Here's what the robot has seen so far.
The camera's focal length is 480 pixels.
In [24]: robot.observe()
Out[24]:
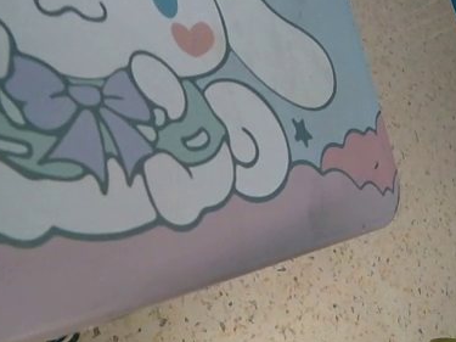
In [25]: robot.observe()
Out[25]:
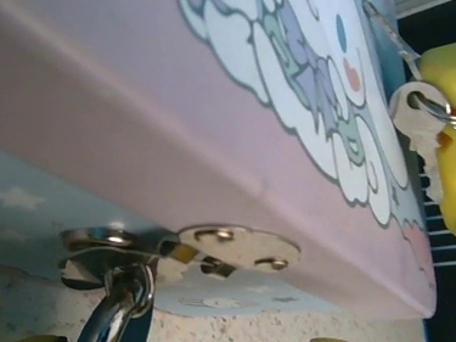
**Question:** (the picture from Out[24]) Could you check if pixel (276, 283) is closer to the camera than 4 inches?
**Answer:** no

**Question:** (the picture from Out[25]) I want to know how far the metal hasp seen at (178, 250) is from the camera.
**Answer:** 2.8 inches

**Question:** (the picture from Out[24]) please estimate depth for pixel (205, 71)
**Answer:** 3.0 inches

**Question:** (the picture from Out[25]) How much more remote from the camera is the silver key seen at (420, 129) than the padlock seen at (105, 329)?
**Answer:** 1.7 inches

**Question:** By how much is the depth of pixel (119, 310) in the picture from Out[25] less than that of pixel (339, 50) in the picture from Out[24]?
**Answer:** 1.5 inches

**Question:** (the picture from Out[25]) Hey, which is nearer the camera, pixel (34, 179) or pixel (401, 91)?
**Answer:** pixel (34, 179)

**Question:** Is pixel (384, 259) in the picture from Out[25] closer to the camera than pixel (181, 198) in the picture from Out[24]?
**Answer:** no

